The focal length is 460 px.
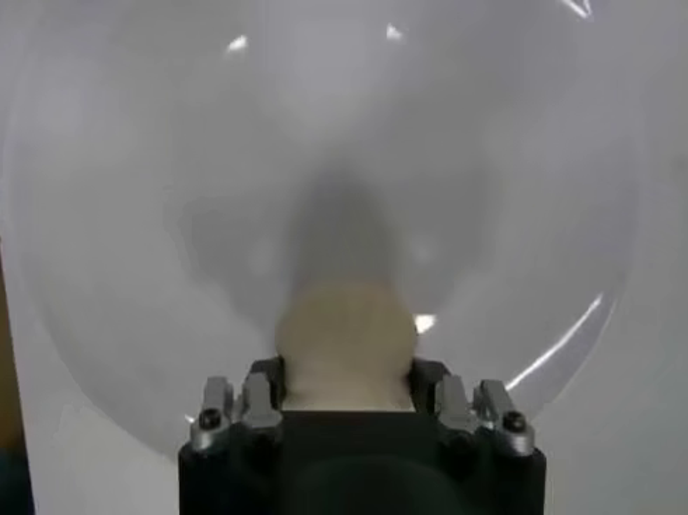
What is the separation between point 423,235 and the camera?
25.3 cm

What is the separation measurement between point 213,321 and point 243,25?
158mm

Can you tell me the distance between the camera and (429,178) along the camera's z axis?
251 mm

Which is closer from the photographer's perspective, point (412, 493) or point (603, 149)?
point (412, 493)

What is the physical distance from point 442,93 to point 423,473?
19.3cm

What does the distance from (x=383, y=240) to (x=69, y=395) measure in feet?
0.631

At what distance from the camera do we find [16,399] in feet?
3.204

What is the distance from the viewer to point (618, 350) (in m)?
0.263

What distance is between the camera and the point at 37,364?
0.795 ft

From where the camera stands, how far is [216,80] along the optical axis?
24.1 centimetres

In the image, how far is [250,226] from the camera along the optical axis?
247 mm

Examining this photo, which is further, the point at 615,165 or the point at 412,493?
the point at 615,165

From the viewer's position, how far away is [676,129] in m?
0.259

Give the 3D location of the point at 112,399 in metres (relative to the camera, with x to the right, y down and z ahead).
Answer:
(-0.126, 0.078, 0.244)

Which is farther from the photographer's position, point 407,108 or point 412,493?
point 407,108

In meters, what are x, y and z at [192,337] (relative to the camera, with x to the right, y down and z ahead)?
(-0.083, 0.044, 0.247)

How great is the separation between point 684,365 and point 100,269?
0.330m

